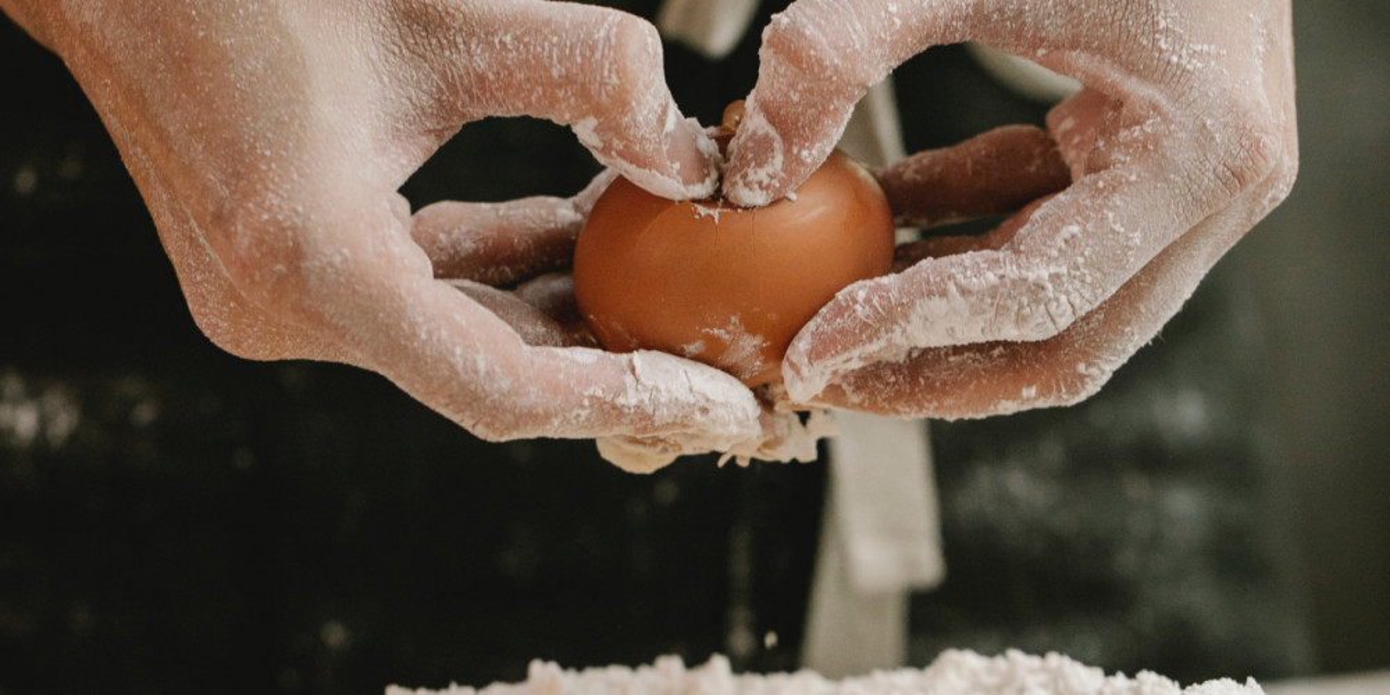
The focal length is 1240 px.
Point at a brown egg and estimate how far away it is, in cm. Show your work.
Position in the image: (727, 268)
Edges: (577, 296), (891, 235)
Size in pixels = sqrt((891 - 577)^2 + (296 - 235)^2) = 320 px
Physical size: about 5.6 cm
Distance = focal length * physical size / size in pixels = 1240 * 5.6 / 320 = 21.7 cm
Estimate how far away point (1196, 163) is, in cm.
20.5
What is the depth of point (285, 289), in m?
0.184
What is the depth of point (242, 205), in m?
0.184
